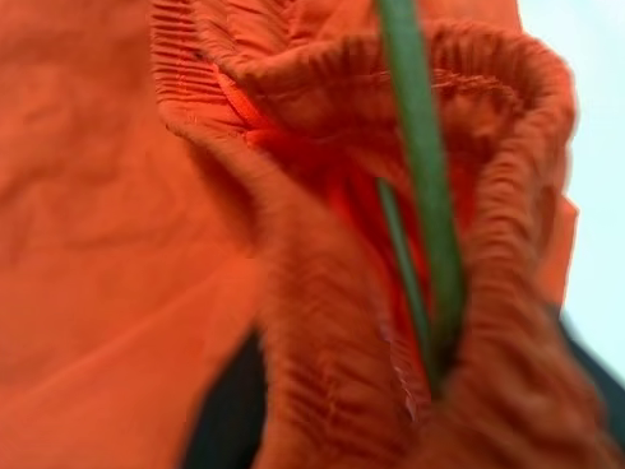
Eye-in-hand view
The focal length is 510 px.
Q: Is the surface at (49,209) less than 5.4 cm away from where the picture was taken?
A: no
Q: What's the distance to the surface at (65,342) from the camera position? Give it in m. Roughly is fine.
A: 0.11 m
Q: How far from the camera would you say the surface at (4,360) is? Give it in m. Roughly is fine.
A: 0.11 m
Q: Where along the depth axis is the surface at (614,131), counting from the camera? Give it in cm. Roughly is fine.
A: 20 cm
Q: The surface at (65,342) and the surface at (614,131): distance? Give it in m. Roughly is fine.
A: 0.21 m
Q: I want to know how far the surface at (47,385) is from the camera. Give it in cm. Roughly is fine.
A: 11 cm
